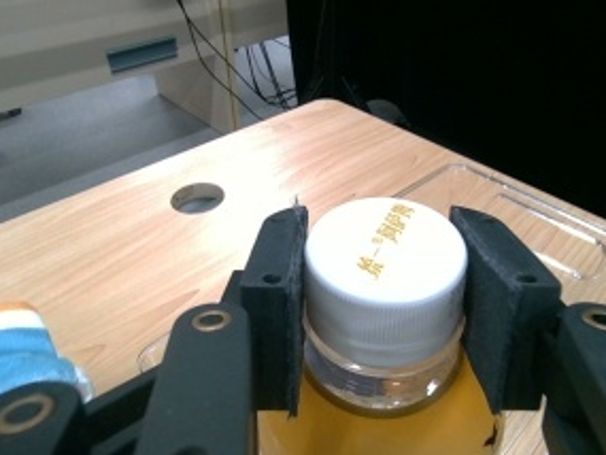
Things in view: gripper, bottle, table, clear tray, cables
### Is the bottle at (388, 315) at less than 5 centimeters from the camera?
No.

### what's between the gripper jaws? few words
a white bottle cap

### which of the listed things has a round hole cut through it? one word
table

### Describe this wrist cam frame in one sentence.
A black two-jaw gripper is around the white cap of a bottle of orange-yellow liquid, over a light wood-grain table with a clear plastic tray and a partly visible blue and white item.

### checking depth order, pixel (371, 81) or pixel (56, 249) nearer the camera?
Pixel (56, 249).

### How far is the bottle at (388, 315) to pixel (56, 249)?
About 39.0 centimeters.

